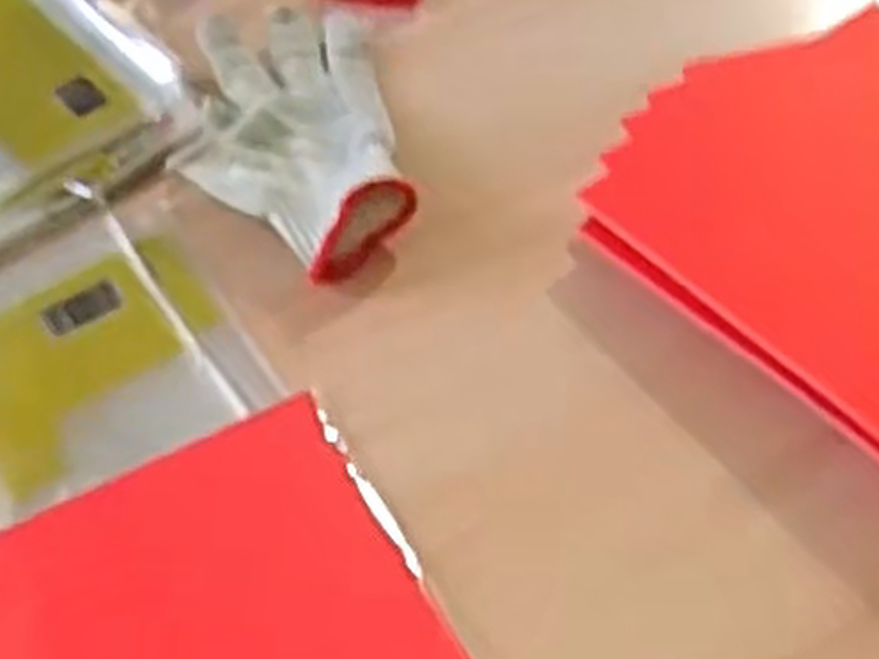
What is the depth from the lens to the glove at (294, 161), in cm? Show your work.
Edge pixels: (312, 15), (313, 282)
Physical size across the view ≈ 13.7 cm
Size in pixels = sqrt((313 - 312)^2 + (282 - 15)^2) = 267 px
Focal length ≈ 1310 px
Distance from the camera = focal length * physical size / size in pixels = 1310 * 13.7 / 267 = 67.2 cm
